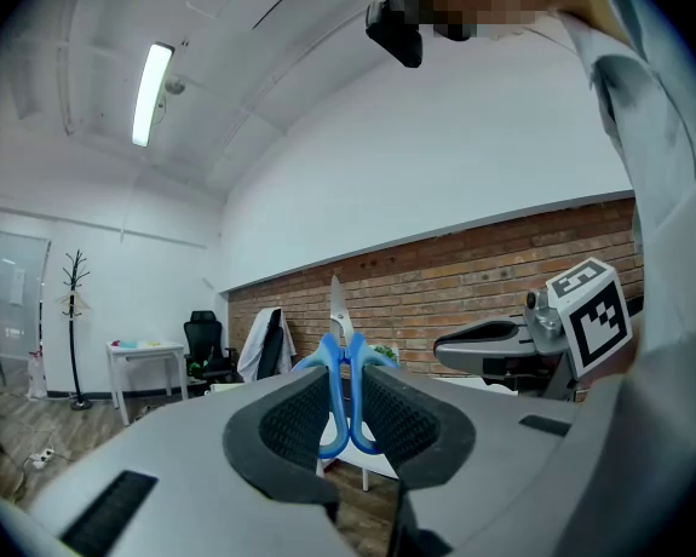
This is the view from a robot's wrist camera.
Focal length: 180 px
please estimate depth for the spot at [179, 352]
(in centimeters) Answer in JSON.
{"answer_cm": 159.7}
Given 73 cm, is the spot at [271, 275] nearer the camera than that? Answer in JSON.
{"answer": false}
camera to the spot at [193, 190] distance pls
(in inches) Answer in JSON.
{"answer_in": 91.9}
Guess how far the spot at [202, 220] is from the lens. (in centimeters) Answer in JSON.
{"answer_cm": 246.7}
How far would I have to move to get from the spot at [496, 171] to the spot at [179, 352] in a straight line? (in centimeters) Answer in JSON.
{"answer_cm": 313.3}
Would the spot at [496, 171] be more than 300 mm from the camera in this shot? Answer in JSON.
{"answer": true}
